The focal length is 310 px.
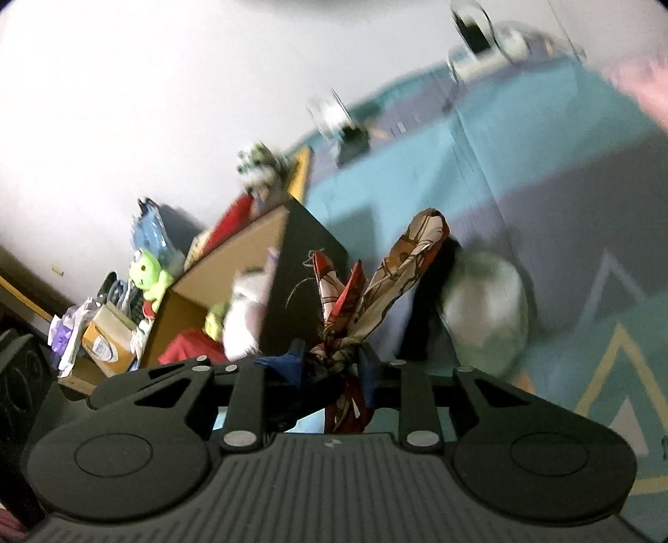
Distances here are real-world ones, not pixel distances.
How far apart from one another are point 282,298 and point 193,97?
0.63m

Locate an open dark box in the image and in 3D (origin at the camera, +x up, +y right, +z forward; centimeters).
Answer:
[301, 288], at (-1.6, -3.2, 30.0)

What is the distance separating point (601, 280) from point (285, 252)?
0.29m

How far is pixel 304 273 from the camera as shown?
315 mm

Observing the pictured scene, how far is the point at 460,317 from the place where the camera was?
23.7 cm

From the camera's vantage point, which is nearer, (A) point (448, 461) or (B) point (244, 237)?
(A) point (448, 461)

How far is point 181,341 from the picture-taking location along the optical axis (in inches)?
14.61

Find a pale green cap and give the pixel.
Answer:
(489,309)

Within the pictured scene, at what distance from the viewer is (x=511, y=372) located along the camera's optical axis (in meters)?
0.20

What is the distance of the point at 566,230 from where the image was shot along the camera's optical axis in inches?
8.91

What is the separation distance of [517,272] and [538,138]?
0.19 meters

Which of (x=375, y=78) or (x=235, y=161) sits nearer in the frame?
(x=375, y=78)

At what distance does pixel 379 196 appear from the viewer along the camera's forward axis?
441mm

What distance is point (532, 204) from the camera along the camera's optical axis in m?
0.27

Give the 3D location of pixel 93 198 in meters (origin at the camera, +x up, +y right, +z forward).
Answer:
(0.268, -0.880, 0.865)

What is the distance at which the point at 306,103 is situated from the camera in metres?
0.63

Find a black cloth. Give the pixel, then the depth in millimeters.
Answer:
(422, 318), 251 millimeters

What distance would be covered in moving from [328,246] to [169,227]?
0.81m

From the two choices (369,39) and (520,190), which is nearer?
(520,190)

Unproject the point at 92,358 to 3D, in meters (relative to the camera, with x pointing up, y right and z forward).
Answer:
(-0.300, -0.837, 0.808)
